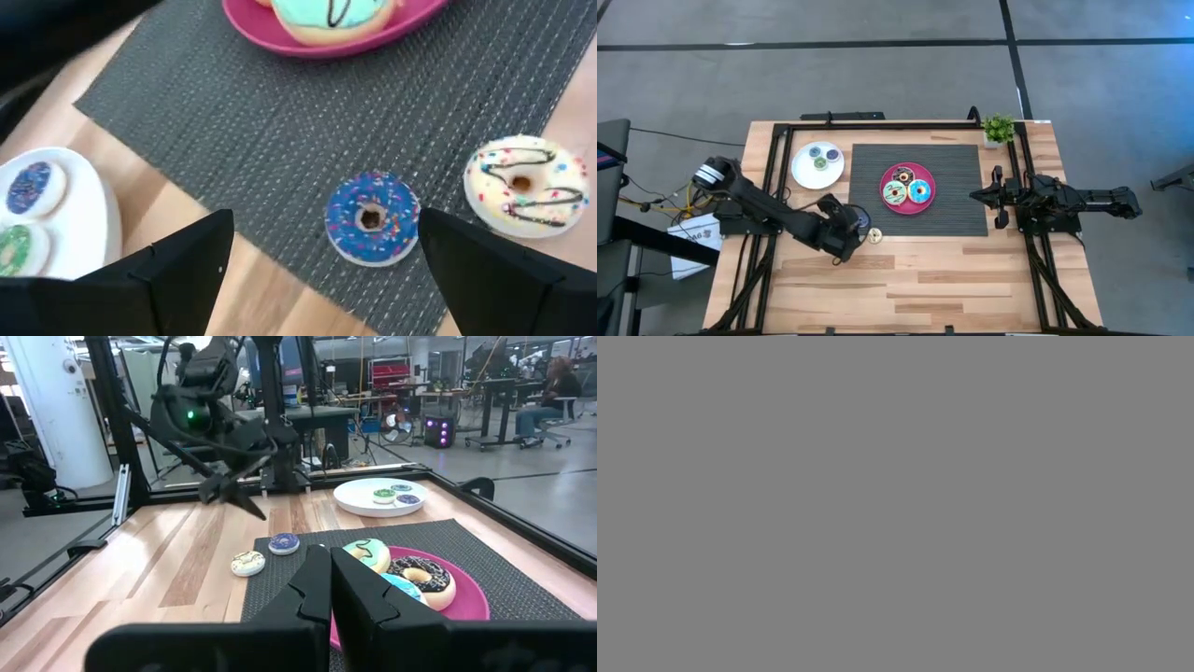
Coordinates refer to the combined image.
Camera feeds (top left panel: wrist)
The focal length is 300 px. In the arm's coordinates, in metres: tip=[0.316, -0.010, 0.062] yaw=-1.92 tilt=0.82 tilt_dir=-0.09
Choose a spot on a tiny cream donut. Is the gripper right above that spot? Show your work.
Tiny cream donut: at (524, 185)
Where the gripper would land: (346, 247)
Error right in the image ≈ 0.086 m
Error up in the image ≈ 0.025 m
Image right, in the arm's axes = (cos(yaw), sin(yaw)) = (cos(-1.92), sin(-1.92)) = (-0.342, -0.940)
Image up, in the arm's axes = (-sin(yaw), cos(yaw)) = (0.940, -0.342)
Move = error right × image right + error up × image up = 0.086 × (-0.342, -0.940) + 0.025 × (0.940, -0.342) = (-0.006, -0.089) m
Target = tip + move = (0.316, -0.010) + (-0.006, -0.089) = (0.310, -0.099) m
Distance to move = √((-0.006)² + (-0.089)²) = 0.089 m
Lined up (within 0.02 m)? 0.089 ≥ 0.02, so no
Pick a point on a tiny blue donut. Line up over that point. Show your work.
Tiny blue donut: at (372, 216)
Where the gripper would land: (346, 247)
Error right in the image ≈ 0.014 m
Error up in the image ≈ 0.017 m
Image right, in the arm's axes = (cos(yaw), sin(yaw)) = (cos(-1.92), sin(-1.92)) = (-0.342, -0.940)
Image up, in the arm's axes = (-sin(yaw), cos(yaw)) = (0.940, -0.342)
Move = error right × image right + error up × image up = 0.014 × (-0.342, -0.940) + 0.017 × (0.940, -0.342) = (0.011, -0.019) m
Target = tip + move = (0.316, -0.010) + (0.011, -0.019) = (0.327, -0.029) m
Distance to move = √(0.011² + (-0.019)²) = 0.022 m
Lined up before the move (within 0.02 m)? 0.022 ≥ 0.02, so no
